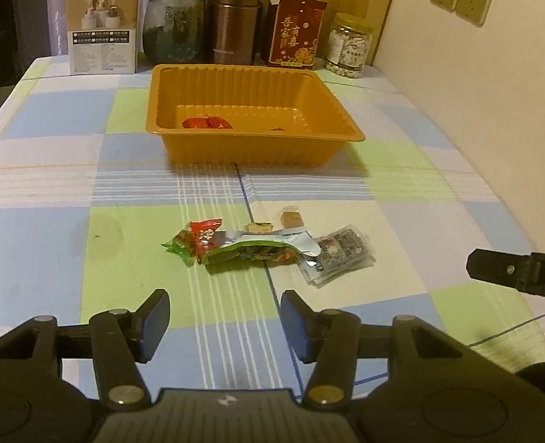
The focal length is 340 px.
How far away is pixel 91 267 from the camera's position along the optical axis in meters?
0.286

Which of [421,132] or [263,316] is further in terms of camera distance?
[421,132]

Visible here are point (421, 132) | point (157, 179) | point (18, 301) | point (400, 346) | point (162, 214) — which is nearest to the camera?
point (400, 346)

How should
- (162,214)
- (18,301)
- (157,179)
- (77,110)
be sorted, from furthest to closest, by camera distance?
(77,110)
(157,179)
(162,214)
(18,301)

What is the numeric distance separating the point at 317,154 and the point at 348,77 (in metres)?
0.405

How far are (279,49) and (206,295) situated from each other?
0.567 meters

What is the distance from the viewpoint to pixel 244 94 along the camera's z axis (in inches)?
21.11

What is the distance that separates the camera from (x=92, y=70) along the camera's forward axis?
538mm

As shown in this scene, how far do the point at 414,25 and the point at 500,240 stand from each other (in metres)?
0.532

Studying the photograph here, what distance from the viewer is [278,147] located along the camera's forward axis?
41.6cm

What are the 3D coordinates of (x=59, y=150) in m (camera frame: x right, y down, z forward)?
(-0.281, -0.095, 0.383)

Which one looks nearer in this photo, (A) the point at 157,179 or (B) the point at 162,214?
(B) the point at 162,214

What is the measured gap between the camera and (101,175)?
0.371 meters

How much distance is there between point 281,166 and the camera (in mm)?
452

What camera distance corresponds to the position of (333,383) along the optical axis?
6.7cm

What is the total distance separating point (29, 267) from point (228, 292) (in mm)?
196

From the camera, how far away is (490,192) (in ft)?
1.760

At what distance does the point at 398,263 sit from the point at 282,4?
0.534 m

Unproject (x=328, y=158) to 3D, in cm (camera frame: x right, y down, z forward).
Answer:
(7.7, -8.5, 45.6)

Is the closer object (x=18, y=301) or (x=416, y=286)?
(x=18, y=301)

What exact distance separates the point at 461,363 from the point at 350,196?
0.381 metres

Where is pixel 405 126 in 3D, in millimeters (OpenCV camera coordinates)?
(268, -184, 626)

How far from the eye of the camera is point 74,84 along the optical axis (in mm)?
509
